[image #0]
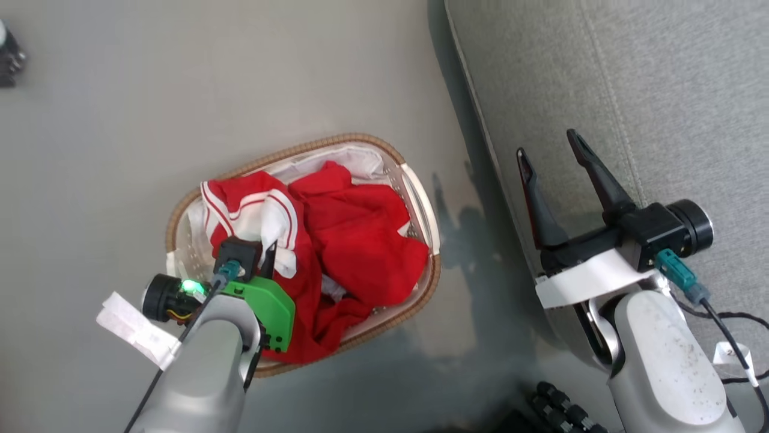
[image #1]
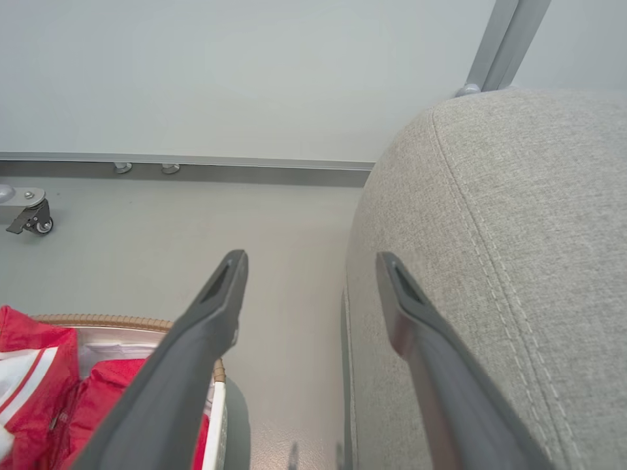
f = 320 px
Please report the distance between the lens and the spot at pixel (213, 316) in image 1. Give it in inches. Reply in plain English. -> About 3.2 inches from the camera.
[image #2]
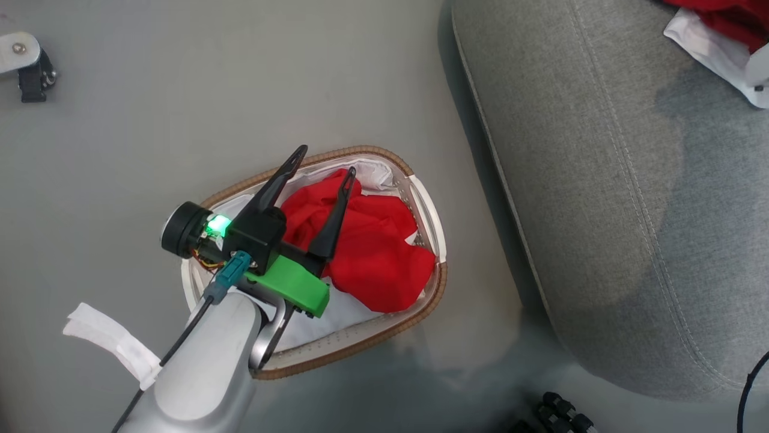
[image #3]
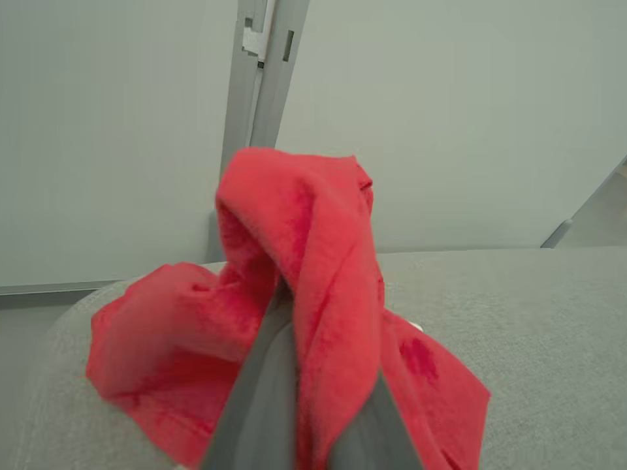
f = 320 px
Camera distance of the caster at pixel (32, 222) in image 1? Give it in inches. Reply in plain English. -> 21.1 inches, roughly.
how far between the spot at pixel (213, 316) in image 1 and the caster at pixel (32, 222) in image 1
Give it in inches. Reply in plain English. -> About 26.0 inches apart.
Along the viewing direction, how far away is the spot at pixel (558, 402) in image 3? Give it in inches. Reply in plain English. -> 8.9 inches from the camera.
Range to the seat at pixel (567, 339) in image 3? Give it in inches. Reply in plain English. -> Somewhere near 11.2 inches.
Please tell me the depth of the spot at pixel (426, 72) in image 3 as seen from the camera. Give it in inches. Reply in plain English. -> Maybe 19.2 inches.
